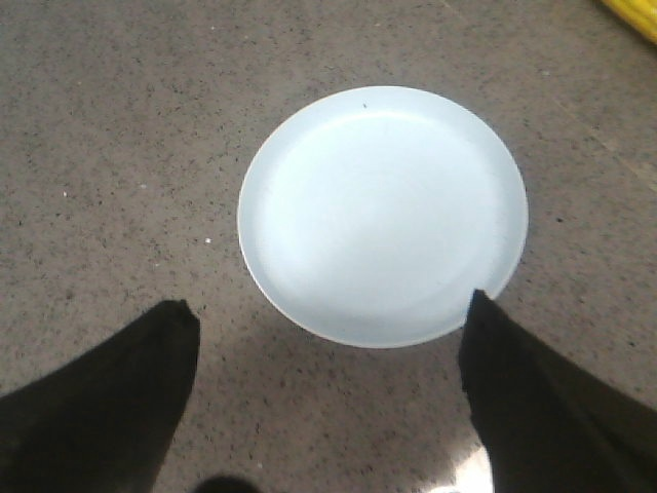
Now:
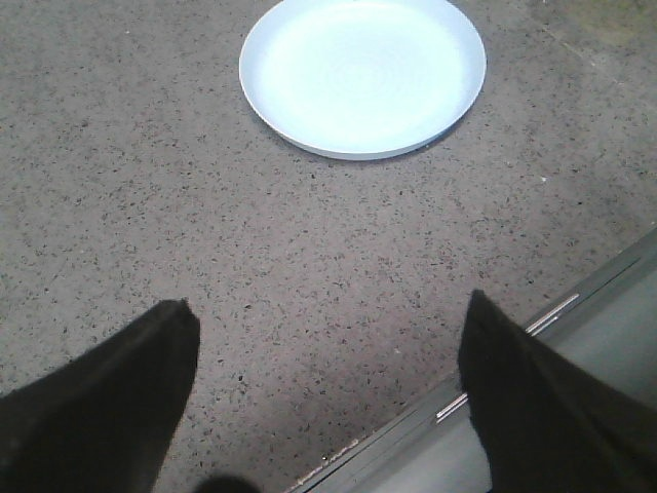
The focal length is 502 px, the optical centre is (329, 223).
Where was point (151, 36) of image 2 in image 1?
[135, 161]
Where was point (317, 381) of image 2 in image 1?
out of view
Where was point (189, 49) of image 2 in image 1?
[179, 179]
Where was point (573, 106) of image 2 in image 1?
[630, 251]
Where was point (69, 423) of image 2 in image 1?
on the gripper
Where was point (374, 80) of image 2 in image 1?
[394, 222]
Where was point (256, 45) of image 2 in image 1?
[255, 184]
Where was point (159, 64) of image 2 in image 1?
[147, 201]
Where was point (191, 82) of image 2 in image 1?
[185, 227]
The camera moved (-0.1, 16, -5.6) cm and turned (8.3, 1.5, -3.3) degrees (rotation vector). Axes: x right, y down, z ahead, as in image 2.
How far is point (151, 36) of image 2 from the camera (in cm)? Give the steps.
Same point in image 1: (135, 161)
Lens distortion: small
Without the rotation = (135, 161) rotated by (-8.3, -1.5, 3.3) degrees = (123, 222)
Parallax in y = 222 - 36 = 186 px
Pixels from centre = 222 - 223 = -1 px
Depth = (focal length * move down - pixels from centre * move ahead) / parallax = (502 * 16 - (-1) * (-5.6)) / 186 = (8032 - 5.6) / 186 = 8026.4 / 186 = 43.2 cm
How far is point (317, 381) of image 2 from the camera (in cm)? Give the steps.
Same point in image 1: out of view, so can't triangulate
Depth ~ 28.1 cm
